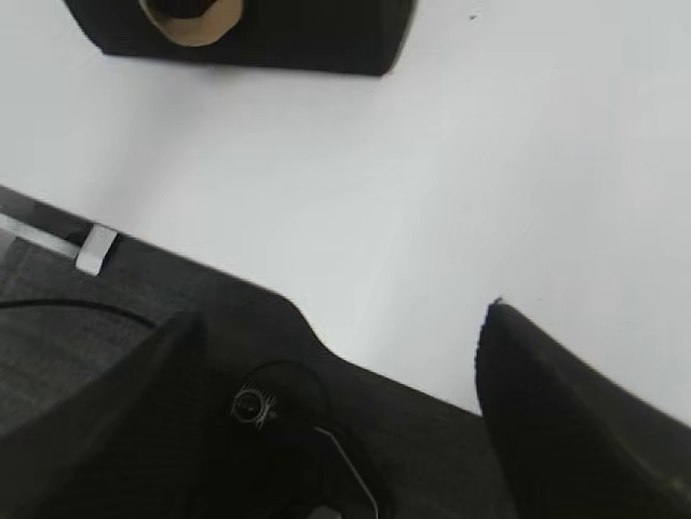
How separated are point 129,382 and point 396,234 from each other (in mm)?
277

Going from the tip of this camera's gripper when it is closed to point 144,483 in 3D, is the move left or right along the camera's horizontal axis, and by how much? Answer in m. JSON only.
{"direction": "left", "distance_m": 0.032}

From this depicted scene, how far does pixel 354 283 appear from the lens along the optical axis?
13.67 inches

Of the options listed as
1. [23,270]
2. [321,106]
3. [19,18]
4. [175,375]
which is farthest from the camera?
[23,270]

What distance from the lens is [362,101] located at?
38.8 cm

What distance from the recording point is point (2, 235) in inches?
47.02

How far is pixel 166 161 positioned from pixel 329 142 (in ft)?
0.403

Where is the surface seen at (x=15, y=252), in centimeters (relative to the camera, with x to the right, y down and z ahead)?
(-75.8, 2.9, 121.9)

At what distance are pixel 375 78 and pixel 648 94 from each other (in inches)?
7.33

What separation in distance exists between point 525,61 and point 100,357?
3.457 feet

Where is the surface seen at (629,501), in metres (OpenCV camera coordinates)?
(0.033, 0.030, 0.062)

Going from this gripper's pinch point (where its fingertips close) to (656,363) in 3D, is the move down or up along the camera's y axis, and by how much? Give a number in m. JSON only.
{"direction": "down", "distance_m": 0.046}

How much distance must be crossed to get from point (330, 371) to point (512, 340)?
3.165 ft

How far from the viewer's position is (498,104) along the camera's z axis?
0.373m

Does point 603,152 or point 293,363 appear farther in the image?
point 293,363

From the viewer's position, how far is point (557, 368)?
0.294 feet

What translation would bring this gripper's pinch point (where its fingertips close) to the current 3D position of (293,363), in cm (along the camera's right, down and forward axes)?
(-10.7, 21.9, 92.5)

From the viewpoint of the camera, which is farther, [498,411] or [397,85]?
[397,85]

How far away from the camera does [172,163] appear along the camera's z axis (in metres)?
0.394

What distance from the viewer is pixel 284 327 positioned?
1073 mm

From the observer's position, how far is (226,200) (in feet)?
1.241

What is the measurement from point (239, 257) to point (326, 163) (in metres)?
0.090

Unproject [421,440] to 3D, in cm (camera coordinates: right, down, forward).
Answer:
(13.4, 36.6, 97.1)

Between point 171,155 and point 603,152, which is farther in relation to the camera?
point 171,155

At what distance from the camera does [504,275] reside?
13.24 inches

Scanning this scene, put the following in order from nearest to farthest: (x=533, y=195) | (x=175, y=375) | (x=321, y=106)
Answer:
1. (x=175, y=375)
2. (x=533, y=195)
3. (x=321, y=106)

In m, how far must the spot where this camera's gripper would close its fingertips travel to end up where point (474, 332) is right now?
0.224
